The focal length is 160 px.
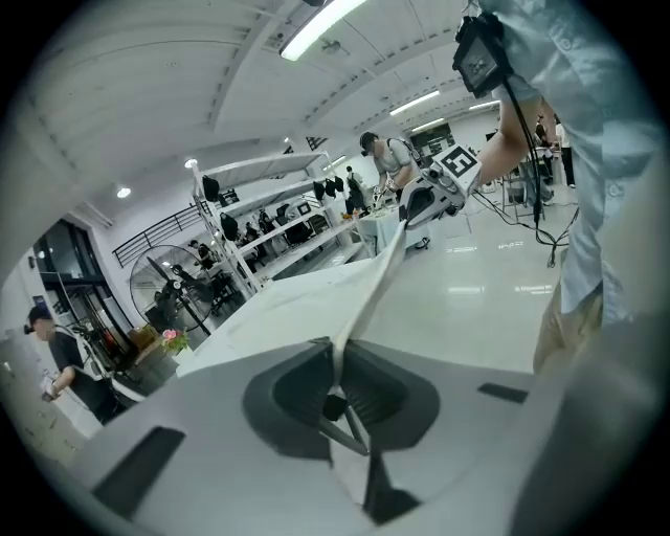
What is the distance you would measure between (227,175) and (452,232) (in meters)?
3.047

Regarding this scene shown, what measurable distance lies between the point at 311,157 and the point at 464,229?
2.587m

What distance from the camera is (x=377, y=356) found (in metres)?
0.082

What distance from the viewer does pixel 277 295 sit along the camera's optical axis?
0.718 meters

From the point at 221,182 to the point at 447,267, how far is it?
274.4 cm

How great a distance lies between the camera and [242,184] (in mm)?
1947

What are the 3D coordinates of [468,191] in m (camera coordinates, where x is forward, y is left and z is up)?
(0.226, -0.249, 0.135)

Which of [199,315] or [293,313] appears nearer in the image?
[293,313]

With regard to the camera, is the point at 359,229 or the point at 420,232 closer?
the point at 420,232

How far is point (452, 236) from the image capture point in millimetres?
1955

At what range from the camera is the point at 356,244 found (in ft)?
9.921

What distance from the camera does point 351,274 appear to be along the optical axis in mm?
603

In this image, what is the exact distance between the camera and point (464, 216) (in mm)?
2309

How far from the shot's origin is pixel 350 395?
8.9cm

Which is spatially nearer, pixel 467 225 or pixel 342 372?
pixel 342 372

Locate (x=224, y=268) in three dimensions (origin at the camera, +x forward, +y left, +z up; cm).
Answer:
(229.9, 180.6, -8.0)

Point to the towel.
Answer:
[365, 298]

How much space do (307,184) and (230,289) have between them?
262.2 centimetres
